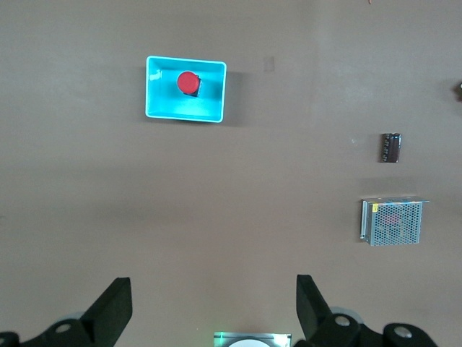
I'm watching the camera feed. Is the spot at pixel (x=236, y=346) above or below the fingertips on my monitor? below
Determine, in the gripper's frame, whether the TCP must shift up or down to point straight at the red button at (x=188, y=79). up
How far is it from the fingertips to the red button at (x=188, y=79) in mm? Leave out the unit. 414
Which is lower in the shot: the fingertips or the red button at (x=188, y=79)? the fingertips
